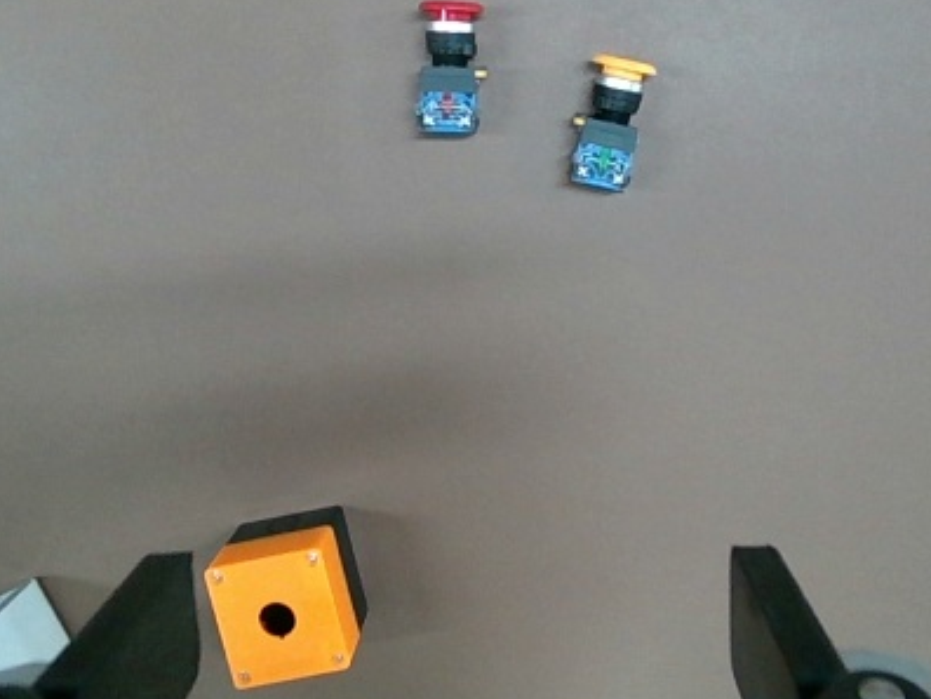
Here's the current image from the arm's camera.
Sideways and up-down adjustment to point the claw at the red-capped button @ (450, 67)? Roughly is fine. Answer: 3 centimeters to the left / 11 centimeters up
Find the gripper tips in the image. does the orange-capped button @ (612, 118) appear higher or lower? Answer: higher
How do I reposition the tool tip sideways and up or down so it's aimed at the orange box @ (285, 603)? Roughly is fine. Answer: 13 centimeters to the left / 20 centimeters down
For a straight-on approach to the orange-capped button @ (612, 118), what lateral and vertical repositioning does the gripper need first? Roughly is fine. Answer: 7 centimeters to the right / 8 centimeters up
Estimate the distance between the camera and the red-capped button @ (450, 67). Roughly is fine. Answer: 54 centimeters
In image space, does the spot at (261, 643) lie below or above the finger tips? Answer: below
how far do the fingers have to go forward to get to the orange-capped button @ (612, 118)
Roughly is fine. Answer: 39 centimeters
